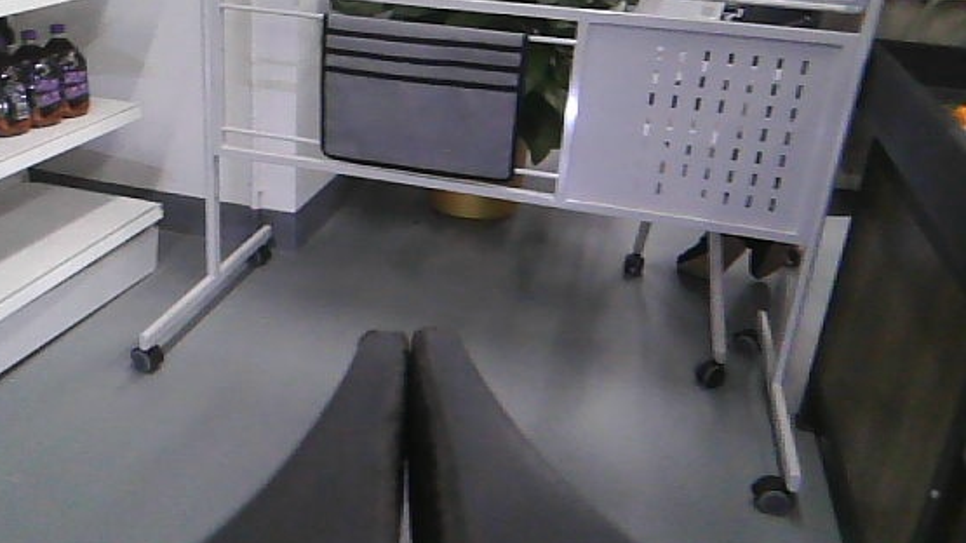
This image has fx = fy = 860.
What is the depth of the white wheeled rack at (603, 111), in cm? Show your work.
Physical size ~ 120.8 cm
Opposite edges: (203, 37), (838, 155)
Size in pixels = sqrt((838 - 203)**2 + (155 - 37)**2) = 646 px
Depth = focal length * physical size / size in pixels = 860 * 120.8 / 646 = 160.8 cm
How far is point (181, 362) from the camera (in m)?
1.804
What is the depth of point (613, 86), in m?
1.564
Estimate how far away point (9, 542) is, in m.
1.330
